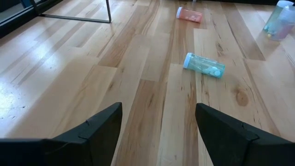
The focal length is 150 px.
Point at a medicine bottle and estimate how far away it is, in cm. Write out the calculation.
Location: (204, 65)
Edge pixels: (185, 59), (224, 70)
Size in pixels = sqrt((224 - 185)**2 + (70 - 59)**2) = 41 px
Real size ~ 6.3 cm
Distance = focal length * real size / size in pixels = 150 * 6.3 / 41 = 23.0 cm
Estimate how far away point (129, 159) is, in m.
0.160
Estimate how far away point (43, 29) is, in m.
0.343
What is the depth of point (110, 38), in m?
0.318
